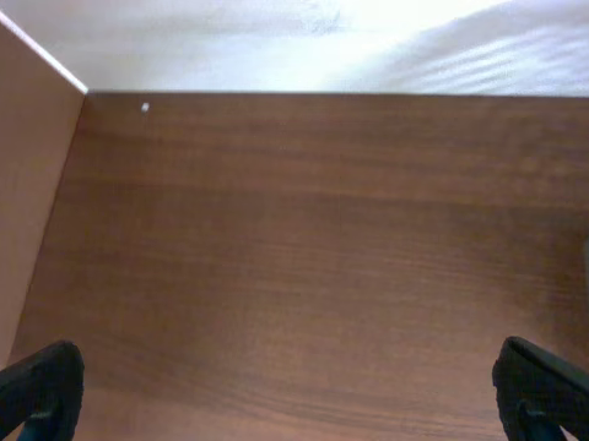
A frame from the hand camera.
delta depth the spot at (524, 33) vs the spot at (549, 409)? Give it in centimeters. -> around 33.9 centimeters
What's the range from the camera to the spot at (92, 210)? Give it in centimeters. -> around 57.6 centimeters
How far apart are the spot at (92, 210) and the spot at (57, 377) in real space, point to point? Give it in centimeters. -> around 55.8 centimeters
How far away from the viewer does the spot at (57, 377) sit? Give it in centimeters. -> around 7.6 centimeters
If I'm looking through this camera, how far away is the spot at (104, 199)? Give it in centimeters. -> around 57.7 centimeters
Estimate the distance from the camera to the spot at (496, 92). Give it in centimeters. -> around 51.1 centimeters
